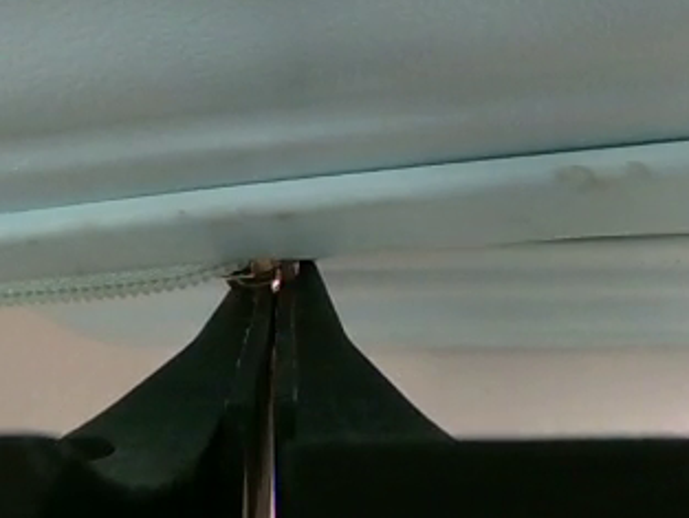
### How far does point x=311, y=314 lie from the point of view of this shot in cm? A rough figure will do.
About 12 centimeters.

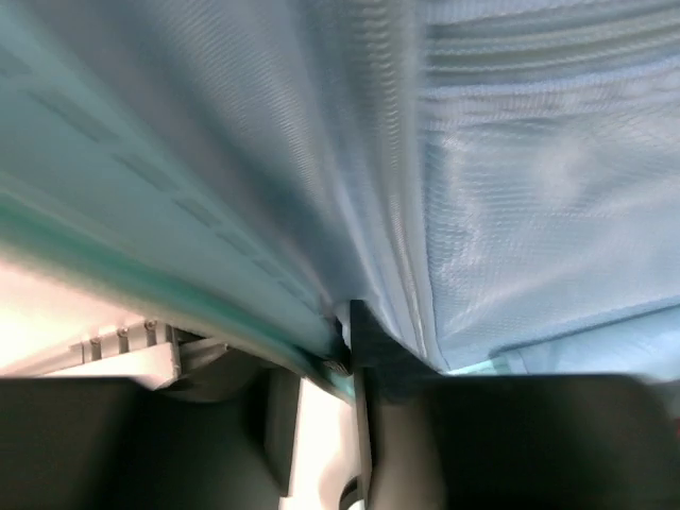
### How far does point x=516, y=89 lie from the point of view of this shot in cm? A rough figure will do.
About 11 centimeters.

